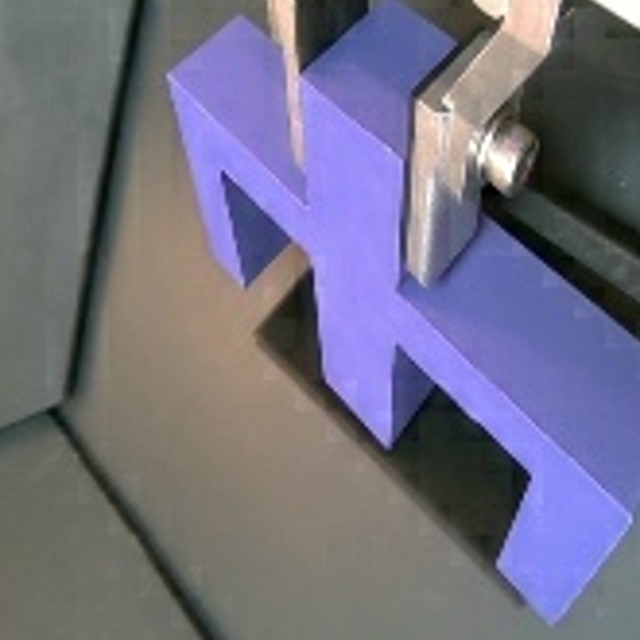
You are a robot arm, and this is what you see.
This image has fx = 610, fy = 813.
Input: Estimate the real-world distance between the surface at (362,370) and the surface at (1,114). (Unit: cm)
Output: around 24.1 cm
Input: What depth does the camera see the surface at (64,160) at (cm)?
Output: around 32.9 cm
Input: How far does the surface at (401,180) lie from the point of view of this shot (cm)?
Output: around 12.5 cm
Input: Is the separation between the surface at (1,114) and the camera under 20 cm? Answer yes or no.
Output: no
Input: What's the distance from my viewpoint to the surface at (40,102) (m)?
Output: around 0.318 m
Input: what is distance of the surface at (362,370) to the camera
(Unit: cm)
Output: around 18.4 cm
